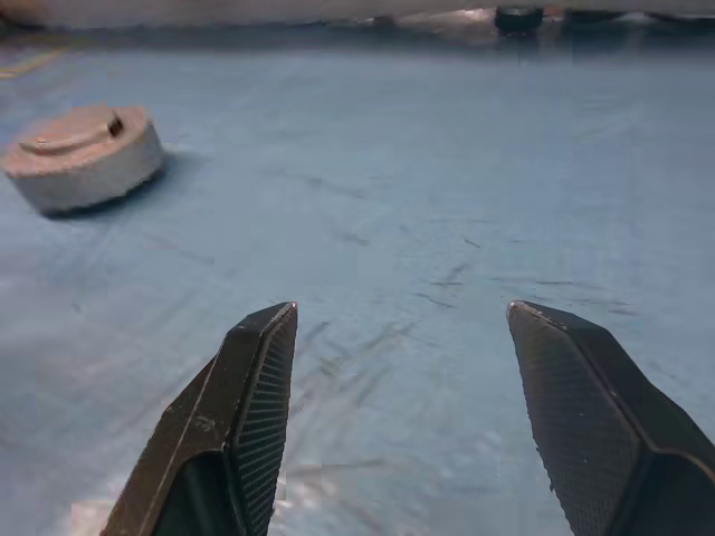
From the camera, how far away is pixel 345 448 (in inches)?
6.01

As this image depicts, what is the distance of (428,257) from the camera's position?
222mm

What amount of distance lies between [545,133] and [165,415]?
0.304 meters

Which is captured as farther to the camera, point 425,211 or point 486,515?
point 425,211

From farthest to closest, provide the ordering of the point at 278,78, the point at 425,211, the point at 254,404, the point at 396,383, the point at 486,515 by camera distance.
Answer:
the point at 278,78
the point at 425,211
the point at 396,383
the point at 486,515
the point at 254,404

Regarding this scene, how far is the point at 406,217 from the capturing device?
251 mm

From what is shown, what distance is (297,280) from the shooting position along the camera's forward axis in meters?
0.223

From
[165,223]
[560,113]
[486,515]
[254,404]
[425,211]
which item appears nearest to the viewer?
[254,404]

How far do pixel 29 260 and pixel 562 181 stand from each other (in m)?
0.330

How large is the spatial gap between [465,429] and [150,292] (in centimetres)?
17.5

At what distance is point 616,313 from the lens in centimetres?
17.9

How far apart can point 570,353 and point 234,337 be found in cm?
6.1

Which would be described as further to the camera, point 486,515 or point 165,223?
point 165,223

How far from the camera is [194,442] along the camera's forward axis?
61 millimetres

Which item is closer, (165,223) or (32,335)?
(32,335)

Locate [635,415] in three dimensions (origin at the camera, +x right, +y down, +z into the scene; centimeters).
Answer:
(4.0, 2.1, 6.3)

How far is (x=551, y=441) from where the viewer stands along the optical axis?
0.273ft

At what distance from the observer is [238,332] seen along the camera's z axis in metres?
0.083

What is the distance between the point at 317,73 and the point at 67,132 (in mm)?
251

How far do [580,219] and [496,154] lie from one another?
0.081 meters

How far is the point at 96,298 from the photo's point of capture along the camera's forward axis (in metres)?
0.234

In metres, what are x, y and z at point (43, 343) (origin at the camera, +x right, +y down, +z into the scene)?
(-0.156, 0.036, 0.214)

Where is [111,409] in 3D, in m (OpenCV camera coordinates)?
(-0.102, 0.058, 0.179)
